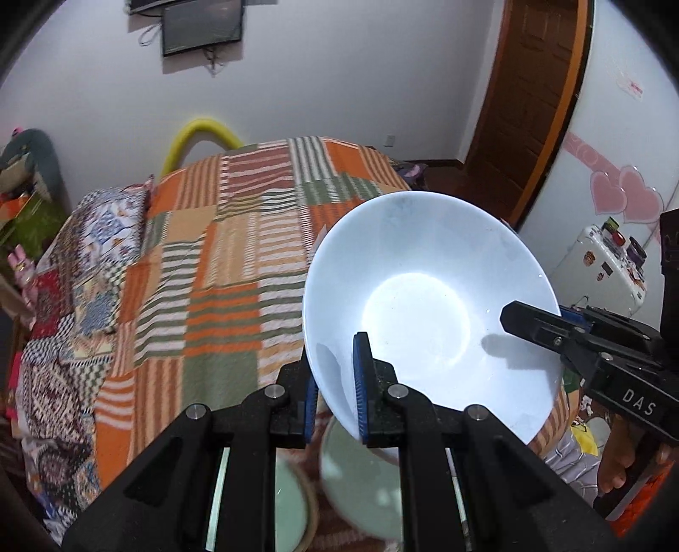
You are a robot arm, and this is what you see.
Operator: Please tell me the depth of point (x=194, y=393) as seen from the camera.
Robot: approx. 26.1 cm
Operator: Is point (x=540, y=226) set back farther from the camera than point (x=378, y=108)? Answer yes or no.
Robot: no
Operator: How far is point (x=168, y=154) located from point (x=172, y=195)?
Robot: approx. 82.6 cm
